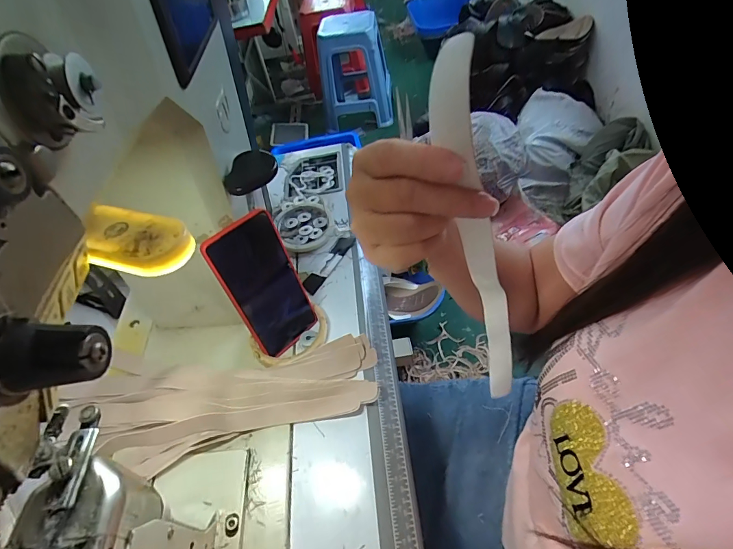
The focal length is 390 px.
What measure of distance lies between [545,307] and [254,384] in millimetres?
309

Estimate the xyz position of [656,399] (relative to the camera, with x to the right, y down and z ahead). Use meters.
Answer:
(0.154, 0.066, 0.209)

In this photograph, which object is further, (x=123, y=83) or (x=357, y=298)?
(x=357, y=298)

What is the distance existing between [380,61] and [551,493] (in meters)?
2.040

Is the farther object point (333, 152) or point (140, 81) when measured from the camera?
point (333, 152)

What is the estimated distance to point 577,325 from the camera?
27.2 cm

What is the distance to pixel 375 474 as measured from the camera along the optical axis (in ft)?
1.227

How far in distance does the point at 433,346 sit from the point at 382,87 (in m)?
1.431

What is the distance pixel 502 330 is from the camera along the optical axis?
0.333 m

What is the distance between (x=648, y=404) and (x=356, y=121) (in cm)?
214.9

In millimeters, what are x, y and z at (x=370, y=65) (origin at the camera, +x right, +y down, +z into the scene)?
(21, -995, 1869)

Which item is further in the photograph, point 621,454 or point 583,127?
point 583,127

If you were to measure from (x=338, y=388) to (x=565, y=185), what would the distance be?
1368mm

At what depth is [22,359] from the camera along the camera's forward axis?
0.119 meters

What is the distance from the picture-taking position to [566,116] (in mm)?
1474

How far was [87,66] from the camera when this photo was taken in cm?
15.9

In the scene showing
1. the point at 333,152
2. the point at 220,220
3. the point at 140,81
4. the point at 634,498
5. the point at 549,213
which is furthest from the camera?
the point at 549,213

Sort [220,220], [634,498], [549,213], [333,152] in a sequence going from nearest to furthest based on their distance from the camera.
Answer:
[634,498], [220,220], [333,152], [549,213]

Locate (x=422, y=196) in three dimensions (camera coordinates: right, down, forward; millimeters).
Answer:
(27, -38, 192)

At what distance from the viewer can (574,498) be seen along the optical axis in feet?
0.741

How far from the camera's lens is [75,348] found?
12.4 cm

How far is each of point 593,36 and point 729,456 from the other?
1.839 metres

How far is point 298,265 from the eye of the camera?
0.565 metres
